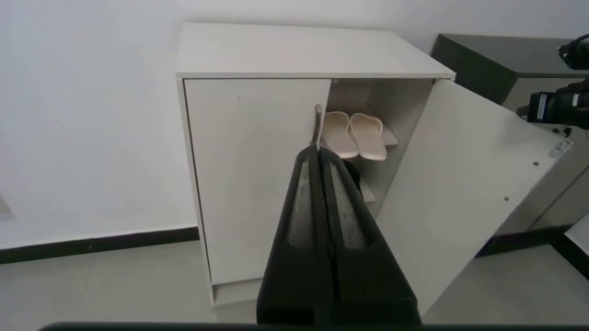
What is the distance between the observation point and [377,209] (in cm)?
99.1

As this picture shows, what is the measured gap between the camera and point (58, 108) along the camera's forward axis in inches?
31.68

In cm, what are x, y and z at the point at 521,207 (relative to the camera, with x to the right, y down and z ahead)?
(86.4, 14.3, 111.9)

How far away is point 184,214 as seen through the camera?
1159mm

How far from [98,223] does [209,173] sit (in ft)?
2.311

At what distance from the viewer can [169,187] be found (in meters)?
1.057

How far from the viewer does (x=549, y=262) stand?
1.379m

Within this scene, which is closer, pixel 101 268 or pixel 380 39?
pixel 380 39

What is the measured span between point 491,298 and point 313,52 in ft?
4.070

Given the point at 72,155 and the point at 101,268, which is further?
the point at 101,268

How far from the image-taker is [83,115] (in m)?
0.832

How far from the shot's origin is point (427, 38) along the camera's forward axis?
3.053 feet

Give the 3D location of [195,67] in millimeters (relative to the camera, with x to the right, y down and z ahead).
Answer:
(-168, -177, 521)

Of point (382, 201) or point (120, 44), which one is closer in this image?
point (120, 44)

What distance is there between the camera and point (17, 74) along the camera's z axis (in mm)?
736

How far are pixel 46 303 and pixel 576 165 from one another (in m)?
1.892

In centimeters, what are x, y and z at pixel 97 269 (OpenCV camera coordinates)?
(-72.4, 37.3, 110.9)

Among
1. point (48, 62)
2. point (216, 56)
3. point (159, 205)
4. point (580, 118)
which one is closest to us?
point (580, 118)

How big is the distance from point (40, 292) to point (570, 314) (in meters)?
2.016

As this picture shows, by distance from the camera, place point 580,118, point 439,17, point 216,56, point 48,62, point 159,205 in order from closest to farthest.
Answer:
point 580,118 → point 216,56 → point 48,62 → point 439,17 → point 159,205

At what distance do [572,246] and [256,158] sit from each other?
1611 mm

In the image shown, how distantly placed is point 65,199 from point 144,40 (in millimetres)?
617

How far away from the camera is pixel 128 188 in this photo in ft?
3.343
